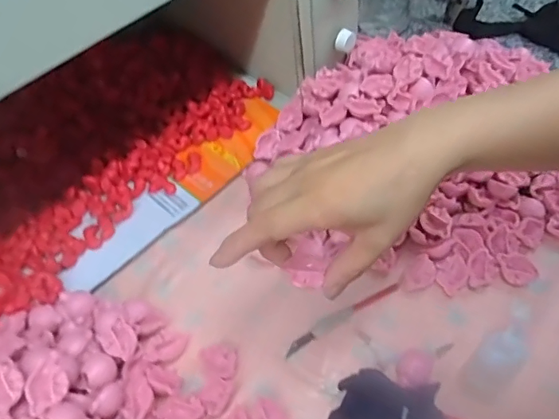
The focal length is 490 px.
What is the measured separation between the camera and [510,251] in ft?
1.49

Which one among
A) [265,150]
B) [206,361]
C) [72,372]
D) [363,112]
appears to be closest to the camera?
[72,372]

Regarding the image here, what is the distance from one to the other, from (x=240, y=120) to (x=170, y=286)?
0.703ft

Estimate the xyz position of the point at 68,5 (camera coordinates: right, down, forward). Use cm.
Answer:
(-14.5, -14.0, 33.3)

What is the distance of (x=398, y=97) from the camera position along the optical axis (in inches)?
19.64

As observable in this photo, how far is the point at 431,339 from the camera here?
0.41 m

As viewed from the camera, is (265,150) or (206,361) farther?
(265,150)

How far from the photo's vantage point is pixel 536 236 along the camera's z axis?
46.7 centimetres

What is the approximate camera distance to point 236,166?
55.0 cm

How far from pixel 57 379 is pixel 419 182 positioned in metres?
0.29

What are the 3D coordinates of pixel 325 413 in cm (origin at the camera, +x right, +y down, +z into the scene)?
(3.7, 16.5, 39.3)

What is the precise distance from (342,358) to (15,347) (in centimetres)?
26.9

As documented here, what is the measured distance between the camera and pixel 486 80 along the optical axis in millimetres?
505

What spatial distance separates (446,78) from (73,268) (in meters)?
0.42

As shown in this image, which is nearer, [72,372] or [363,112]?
[72,372]

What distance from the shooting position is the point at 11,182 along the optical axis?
0.53m

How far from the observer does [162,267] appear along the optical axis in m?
0.50

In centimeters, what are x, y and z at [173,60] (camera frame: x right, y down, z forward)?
(-13.9, -19.5, 63.4)

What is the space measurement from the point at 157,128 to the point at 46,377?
0.32 m

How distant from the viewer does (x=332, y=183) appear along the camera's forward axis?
0.931 feet

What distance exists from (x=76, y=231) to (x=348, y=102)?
31.3cm

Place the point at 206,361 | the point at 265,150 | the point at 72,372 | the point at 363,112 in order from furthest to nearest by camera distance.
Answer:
the point at 265,150, the point at 363,112, the point at 206,361, the point at 72,372

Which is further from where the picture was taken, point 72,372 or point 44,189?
point 44,189
